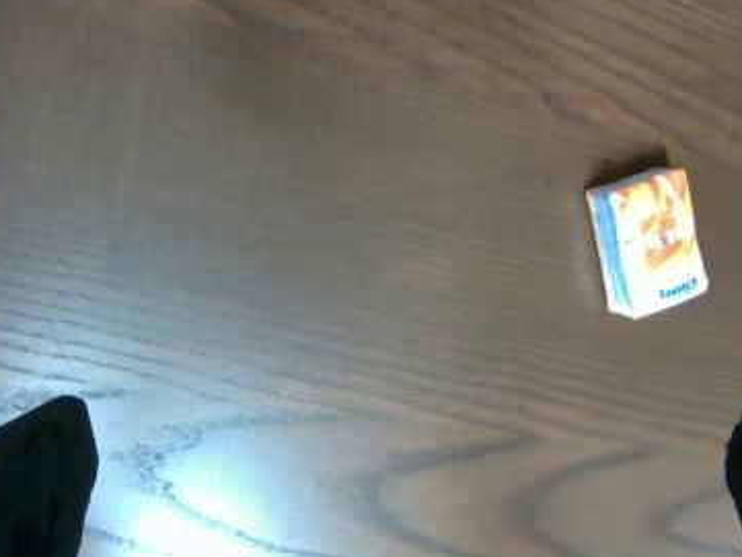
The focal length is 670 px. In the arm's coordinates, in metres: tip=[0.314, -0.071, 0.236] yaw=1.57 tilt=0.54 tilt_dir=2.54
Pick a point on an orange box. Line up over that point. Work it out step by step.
Orange box: pixel (642, 210)
Going straight down, the gripper lands at: (245, 260)
Offset right in the picture ≈ 0.207 m
Offset up in the picture ≈ 0.025 m
Picture right, in the arm's axes = (cos(yaw), sin(yaw)) = (cos(1.57), sin(1.57)) = (0.001, 1.000)
Picture up, in the arm's axes = (-sin(yaw), cos(yaw)) = (-1.000, 0.001)
Move = offset right × picture right + offset up × picture up = 0.207 × (0.001, 1.000) + 0.025 × (-1.000, 0.001) = (-0.025, 0.207) m
Goal = tip + move = (0.314, -0.071) + (-0.025, 0.207) = (0.289, 0.136) m
Distance to move = √((-0.025)² + 0.207²) = 0.209 m
Lined up before moving (within 0.02 m)? 0.209 ≥ 0.02, so no
